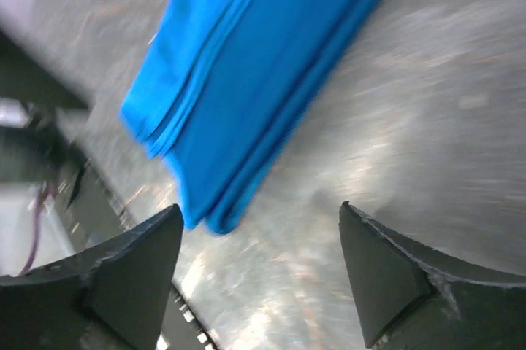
Input: Work out how far the gripper fingertips are from the cloth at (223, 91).
a) 11.3 centimeters
b) 3.2 centimeters
c) 6.0 centimeters
d) 21.2 centimeters
Output: a)
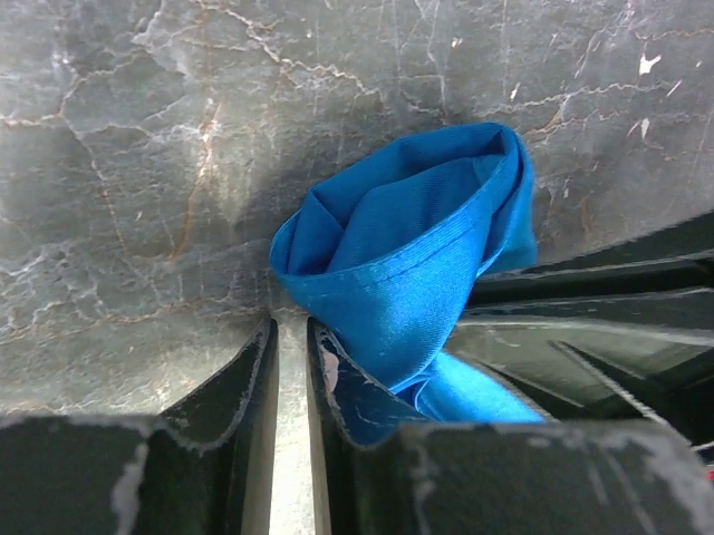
Input: Work out how far the gripper fingertips are from the cloth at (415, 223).
a) 5.0 centimeters
b) 3.0 centimeters
c) 1.7 centimeters
d) 8.6 centimeters
Output: a)
